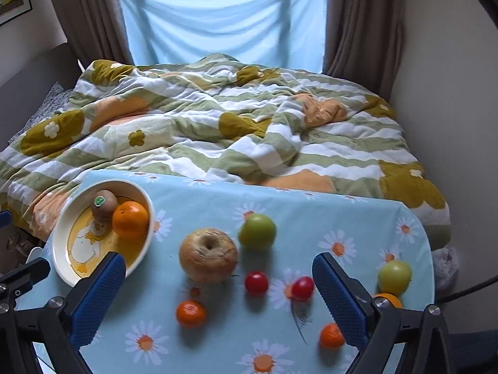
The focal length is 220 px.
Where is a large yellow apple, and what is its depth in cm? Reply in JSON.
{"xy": [208, 255], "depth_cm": 24.4}
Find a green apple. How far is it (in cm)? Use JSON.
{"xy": [257, 231], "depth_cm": 27.4}
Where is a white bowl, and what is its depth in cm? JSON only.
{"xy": [62, 231], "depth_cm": 32.3}
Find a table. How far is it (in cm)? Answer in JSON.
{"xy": [343, 198], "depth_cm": 34.5}
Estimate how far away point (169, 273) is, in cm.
29.5
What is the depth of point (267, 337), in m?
0.229
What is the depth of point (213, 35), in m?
1.169
